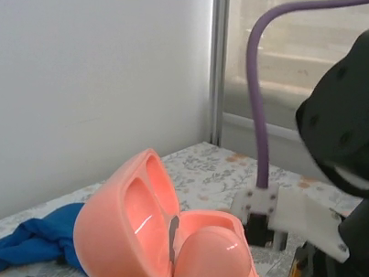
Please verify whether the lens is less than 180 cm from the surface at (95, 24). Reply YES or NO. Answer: YES.
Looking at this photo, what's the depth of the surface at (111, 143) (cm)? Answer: Roughly 83.7 cm.
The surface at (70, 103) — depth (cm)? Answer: Roughly 74.0 cm.
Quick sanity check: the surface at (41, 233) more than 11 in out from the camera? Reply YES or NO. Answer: YES.
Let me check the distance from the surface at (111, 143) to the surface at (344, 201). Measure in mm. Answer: Roughly 523 mm.
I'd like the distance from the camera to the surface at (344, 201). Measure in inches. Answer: Roughly 28.4 in.
